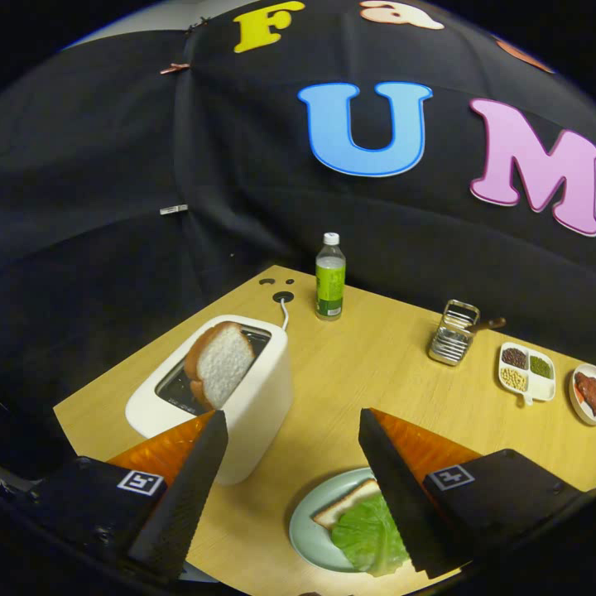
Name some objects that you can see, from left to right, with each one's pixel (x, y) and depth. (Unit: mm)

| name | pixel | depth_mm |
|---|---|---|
| bread slice | [221, 357] | 255 |
| white toaster | [256, 410] | 274 |
| green plastic bottle | [330, 261] | 556 |
| blue letter | [332, 143] | 575 |

